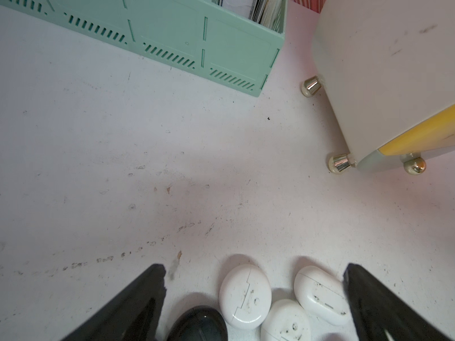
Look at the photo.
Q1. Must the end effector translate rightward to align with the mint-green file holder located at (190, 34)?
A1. no

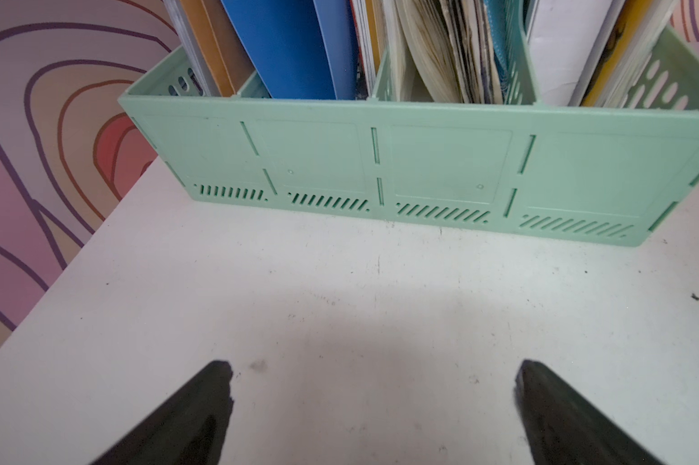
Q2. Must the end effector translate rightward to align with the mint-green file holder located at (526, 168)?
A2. yes

